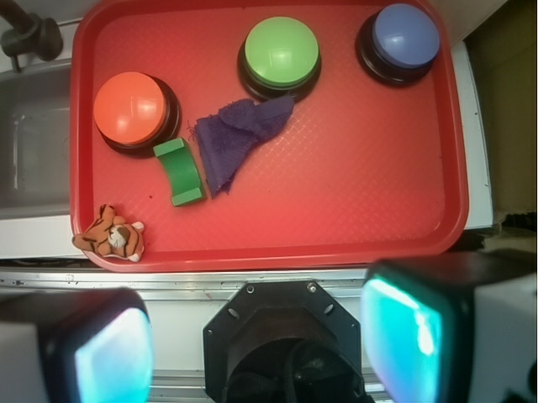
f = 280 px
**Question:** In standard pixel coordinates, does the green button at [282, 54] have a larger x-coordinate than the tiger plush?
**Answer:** yes

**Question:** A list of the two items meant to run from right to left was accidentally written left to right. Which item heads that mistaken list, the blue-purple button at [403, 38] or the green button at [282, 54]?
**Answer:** the green button

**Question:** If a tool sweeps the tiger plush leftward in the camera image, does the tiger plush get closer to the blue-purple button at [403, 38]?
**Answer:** no

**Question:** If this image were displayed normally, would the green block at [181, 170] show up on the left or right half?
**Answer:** left

